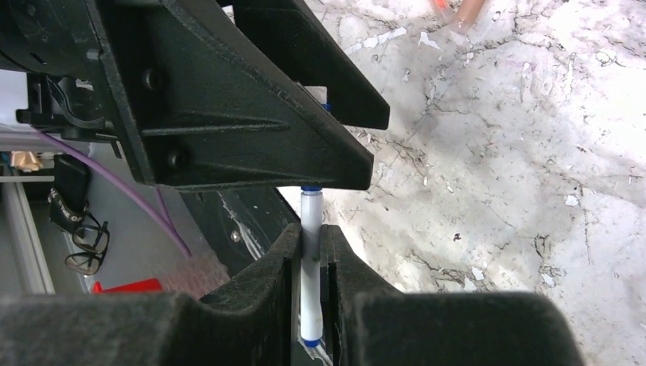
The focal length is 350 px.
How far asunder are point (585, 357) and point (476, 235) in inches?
3.23

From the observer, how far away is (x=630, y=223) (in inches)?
6.43

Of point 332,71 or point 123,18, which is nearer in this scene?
point 123,18

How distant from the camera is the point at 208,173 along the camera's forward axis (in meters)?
0.13

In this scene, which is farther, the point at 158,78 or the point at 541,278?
the point at 541,278

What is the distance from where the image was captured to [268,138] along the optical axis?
123mm

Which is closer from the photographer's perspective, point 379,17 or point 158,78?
point 158,78

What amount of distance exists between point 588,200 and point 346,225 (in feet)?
0.52

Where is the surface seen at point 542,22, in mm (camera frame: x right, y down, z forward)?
(120, -87, 184)

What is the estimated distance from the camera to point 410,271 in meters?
0.24

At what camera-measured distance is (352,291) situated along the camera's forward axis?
3.01 inches

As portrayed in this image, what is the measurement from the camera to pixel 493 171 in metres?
0.20

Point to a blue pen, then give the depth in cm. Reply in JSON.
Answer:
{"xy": [311, 211], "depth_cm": 14.7}

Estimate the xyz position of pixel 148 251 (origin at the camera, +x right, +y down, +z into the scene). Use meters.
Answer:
(-0.261, 0.103, 0.516)

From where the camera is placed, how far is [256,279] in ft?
0.28

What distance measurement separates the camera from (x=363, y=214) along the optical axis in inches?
10.46

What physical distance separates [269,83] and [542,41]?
6.38 inches

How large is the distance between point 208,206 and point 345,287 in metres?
0.35
